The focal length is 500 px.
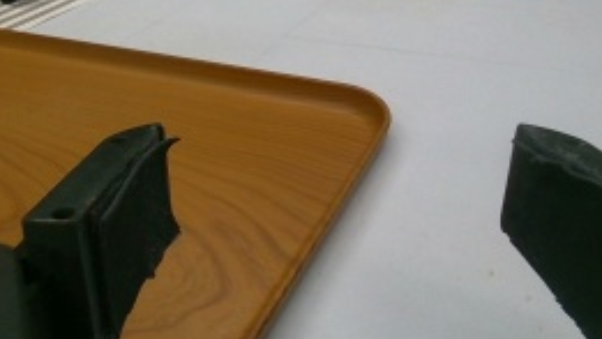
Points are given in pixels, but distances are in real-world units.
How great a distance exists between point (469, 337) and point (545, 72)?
0.680 feet

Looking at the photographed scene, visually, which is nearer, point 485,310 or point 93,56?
point 485,310

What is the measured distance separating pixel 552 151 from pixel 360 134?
0.576 feet

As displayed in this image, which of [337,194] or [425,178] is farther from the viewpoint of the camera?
[425,178]

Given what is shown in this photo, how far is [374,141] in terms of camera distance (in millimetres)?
237

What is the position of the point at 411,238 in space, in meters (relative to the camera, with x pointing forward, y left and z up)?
(0.205, -0.045, -0.028)

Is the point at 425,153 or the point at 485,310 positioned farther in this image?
the point at 425,153

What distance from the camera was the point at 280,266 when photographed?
195 millimetres

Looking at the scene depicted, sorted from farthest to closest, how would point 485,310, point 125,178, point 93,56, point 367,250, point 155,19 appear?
point 155,19
point 93,56
point 367,250
point 485,310
point 125,178

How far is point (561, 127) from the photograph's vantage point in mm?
264

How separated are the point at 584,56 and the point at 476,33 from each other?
0.073 metres

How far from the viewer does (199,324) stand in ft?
0.576

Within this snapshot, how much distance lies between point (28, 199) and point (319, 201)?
13.4 cm

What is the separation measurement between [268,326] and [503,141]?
6.22 inches

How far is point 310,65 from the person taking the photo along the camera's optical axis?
330mm

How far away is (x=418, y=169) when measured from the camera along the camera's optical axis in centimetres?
24.0

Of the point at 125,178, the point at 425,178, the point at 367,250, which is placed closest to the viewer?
the point at 125,178

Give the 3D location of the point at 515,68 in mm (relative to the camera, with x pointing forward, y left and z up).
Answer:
(318, -137, 65)

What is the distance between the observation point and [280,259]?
19.7cm

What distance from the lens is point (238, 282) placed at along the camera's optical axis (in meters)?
0.189

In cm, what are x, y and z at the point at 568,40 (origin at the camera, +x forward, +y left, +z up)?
(34.7, -18.8, 9.1)

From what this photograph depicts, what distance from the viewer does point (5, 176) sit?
24.5 cm

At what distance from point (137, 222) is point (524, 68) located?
0.299m
